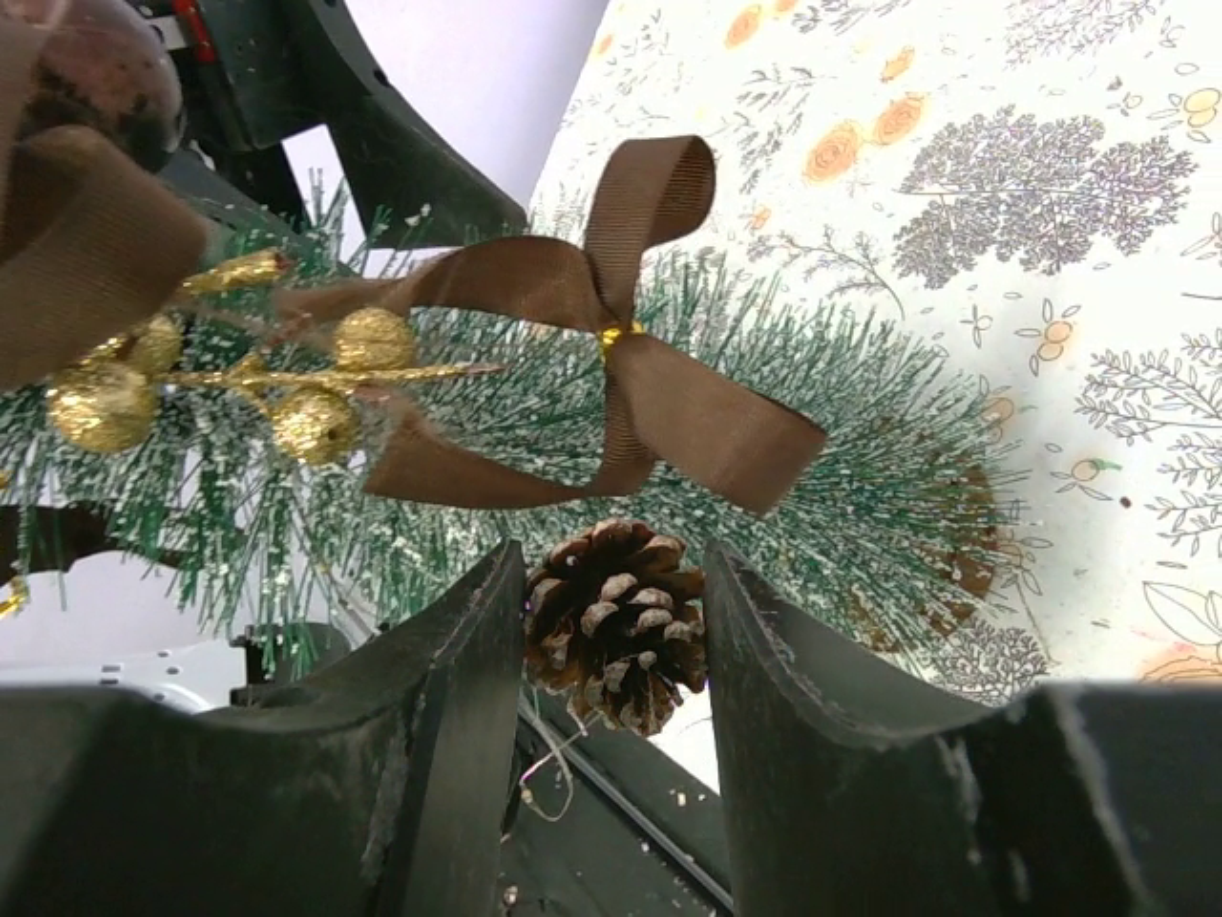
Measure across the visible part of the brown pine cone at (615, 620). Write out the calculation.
Real size ≈ 3.8 cm
Endpoints: (615, 520), (615, 725)
Size in pixels = 725 - 520 = 205 px
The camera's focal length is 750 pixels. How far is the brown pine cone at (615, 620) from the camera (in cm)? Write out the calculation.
Depth = focal length · real size / size in pixels = 750 · 3.8 / 205 = 13.9 cm
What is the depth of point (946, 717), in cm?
6.6
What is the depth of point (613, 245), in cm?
15.9
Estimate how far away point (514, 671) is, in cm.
12.2
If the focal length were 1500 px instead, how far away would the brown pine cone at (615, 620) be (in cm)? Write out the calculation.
Depth = focal length · real size / size in pixels = 1500 · 3.8 / 205 = 27.8 cm
